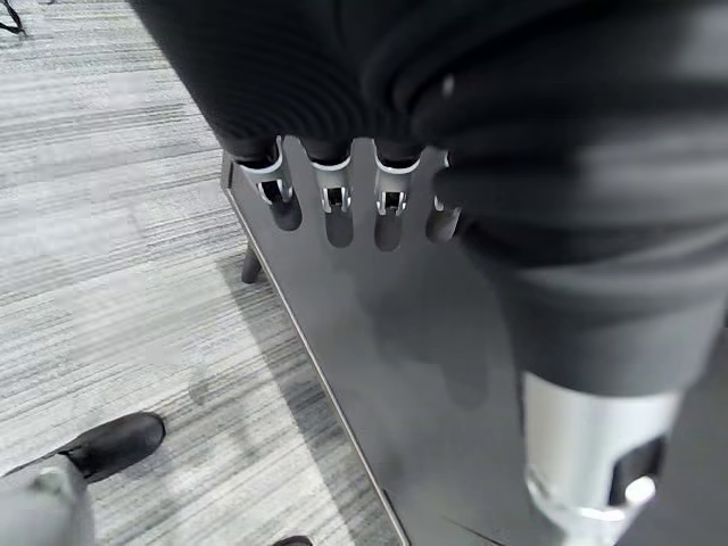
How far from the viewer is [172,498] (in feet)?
1.697

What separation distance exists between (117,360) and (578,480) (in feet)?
2.041

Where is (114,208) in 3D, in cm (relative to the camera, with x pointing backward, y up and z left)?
(-57.9, 14.1, 41.6)

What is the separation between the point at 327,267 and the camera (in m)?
0.346

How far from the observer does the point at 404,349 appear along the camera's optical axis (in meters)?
0.292

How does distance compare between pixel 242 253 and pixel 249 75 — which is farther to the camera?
pixel 242 253

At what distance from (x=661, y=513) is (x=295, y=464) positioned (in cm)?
52.7

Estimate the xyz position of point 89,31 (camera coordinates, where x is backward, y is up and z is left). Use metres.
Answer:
(-0.634, 0.479, 0.509)

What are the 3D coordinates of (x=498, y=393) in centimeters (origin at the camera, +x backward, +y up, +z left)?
(-22.9, -6.3, -8.2)

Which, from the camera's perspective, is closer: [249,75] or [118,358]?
[249,75]

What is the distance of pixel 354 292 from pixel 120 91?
2.094ft

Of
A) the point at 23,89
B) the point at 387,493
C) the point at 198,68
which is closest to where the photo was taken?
the point at 198,68

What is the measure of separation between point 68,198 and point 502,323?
2.217 ft

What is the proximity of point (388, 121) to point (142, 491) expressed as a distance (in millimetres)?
626

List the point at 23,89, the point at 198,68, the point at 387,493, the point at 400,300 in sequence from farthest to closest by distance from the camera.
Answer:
1. the point at 23,89
2. the point at 387,493
3. the point at 400,300
4. the point at 198,68

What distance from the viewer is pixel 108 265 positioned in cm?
55.7

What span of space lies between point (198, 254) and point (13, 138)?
12.77 inches

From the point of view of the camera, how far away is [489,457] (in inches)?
10.29

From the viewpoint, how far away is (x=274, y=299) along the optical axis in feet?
2.121

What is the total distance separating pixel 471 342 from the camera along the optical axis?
23.0cm

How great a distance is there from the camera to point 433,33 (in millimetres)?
47

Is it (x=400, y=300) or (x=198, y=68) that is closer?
(x=198, y=68)

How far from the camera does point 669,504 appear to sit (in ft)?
0.549
